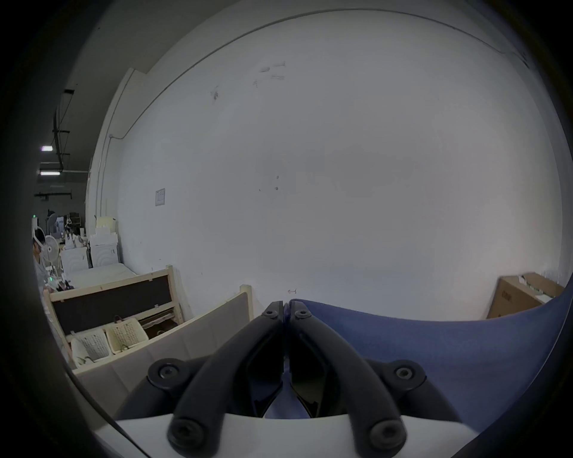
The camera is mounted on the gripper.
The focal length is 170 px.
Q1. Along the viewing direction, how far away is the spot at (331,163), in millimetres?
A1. Around 732 millimetres.

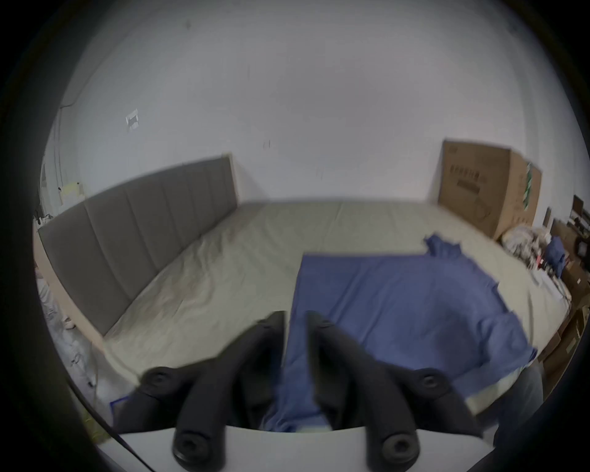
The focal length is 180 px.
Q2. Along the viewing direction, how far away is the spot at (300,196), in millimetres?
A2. Around 1152 millimetres.

